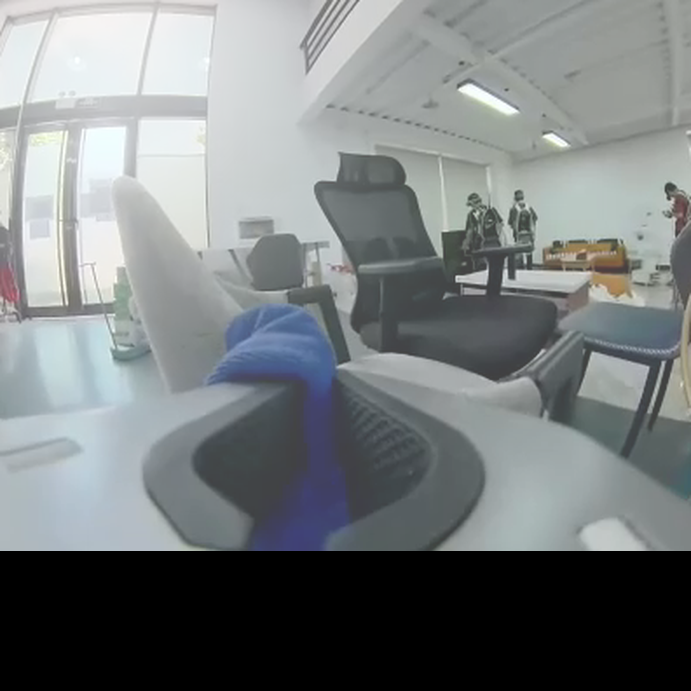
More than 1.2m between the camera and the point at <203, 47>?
Yes.
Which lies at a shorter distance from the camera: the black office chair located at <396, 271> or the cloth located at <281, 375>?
The cloth.
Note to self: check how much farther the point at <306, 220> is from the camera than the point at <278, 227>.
About 0.94m.
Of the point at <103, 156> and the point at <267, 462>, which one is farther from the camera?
The point at <103, 156>.
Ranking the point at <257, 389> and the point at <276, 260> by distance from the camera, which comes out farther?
The point at <276, 260>.
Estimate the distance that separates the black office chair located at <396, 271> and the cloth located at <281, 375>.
About 0.48m.
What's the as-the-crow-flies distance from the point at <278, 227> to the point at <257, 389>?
About 2.30m.
